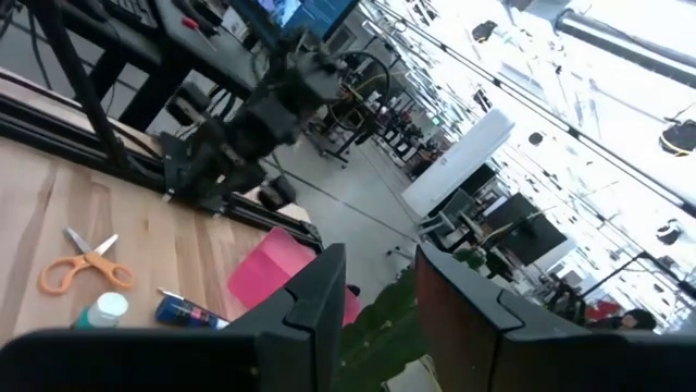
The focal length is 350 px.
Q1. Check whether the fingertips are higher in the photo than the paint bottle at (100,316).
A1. Yes.

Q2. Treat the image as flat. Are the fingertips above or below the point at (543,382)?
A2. The fingertips appear above the point at (543,382) in the image.

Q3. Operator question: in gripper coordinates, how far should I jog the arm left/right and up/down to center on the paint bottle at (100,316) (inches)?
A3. The gripper should go 9.6 in left and 6.5 in down.

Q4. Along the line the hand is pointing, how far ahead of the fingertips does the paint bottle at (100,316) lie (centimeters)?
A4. About 17.3 cm along the axis.

